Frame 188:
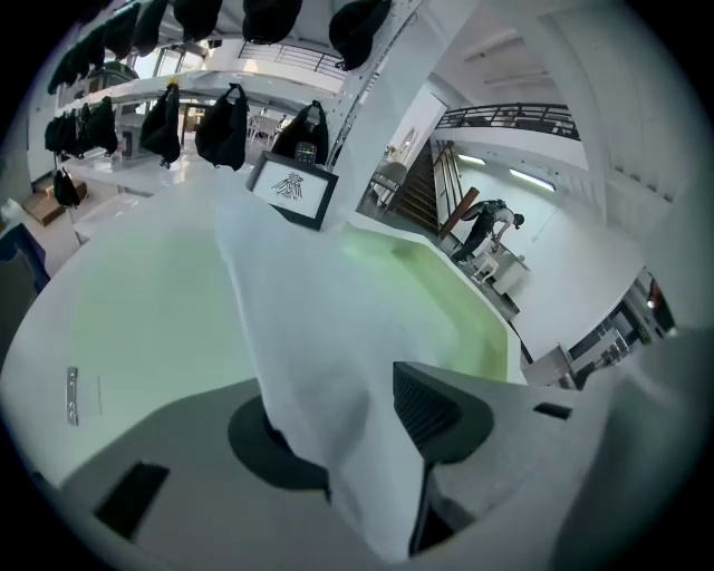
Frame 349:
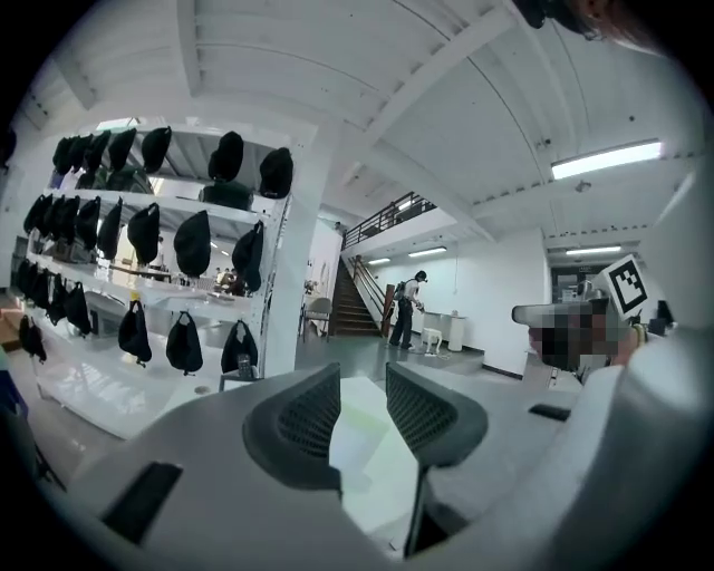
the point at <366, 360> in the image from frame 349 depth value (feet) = 7.3
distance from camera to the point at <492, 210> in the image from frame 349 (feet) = 6.7
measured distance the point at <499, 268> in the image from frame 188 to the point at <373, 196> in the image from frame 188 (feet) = 9.8
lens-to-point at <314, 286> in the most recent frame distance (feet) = 12.5
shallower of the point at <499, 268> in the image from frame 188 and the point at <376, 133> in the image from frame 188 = point at <376, 133> in the image from frame 188
